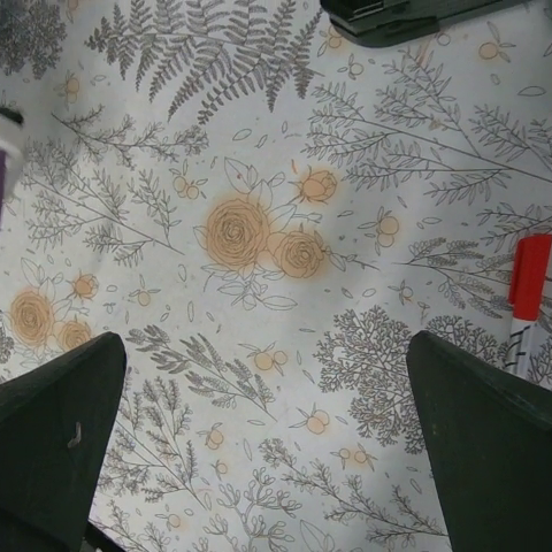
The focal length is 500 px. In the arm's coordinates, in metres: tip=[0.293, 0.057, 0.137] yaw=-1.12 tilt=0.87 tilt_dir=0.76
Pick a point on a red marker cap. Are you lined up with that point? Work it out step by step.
Red marker cap: pixel (533, 253)
Where the gripper would land, going straight down: (351, 300)
Error right in the image ~ 0.089 m
Error up in the image ~ 0.025 m
Image right, in the arm's axes = (cos(yaw), sin(yaw)) = (cos(-1.12), sin(-1.12)) = (0.436, -0.900)
Image up, in the arm's axes = (-sin(yaw), cos(yaw)) = (0.900, 0.436)
Move = error right * image right + error up * image up = 0.089 * (0.436, -0.900) + 0.025 * (0.900, 0.436) = (0.061, -0.069) m
New position = tip + move = (0.293, 0.057) + (0.061, -0.069) = (0.354, -0.012) m
Length of the move = sqrt(0.061**2 + (-0.069)**2) = 0.092 m
Lined up (within 0.02 m)? 0.092 >= 0.02, so no
